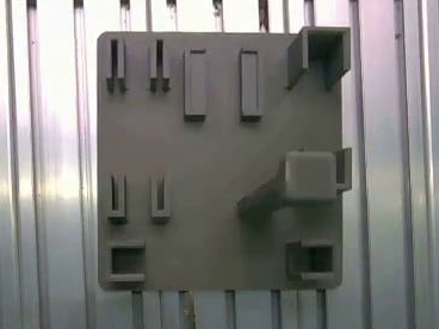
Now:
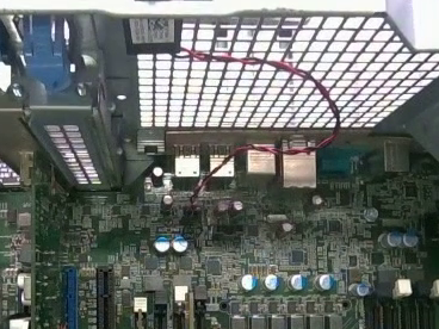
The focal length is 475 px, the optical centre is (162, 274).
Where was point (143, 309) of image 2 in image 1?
out of view
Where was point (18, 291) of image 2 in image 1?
out of view
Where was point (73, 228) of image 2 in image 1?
out of view
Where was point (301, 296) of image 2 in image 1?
out of view
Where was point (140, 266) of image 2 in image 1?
out of view
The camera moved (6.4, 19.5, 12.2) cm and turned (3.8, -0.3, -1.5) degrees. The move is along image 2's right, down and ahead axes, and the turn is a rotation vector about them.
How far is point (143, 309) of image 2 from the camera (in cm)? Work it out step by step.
Same point in image 1: out of view, so can't triangulate
Estimated depth ≈ 23.5 cm
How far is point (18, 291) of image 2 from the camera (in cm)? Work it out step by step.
Same point in image 1: out of view, so can't triangulate
Estimated depth ≈ 25.1 cm
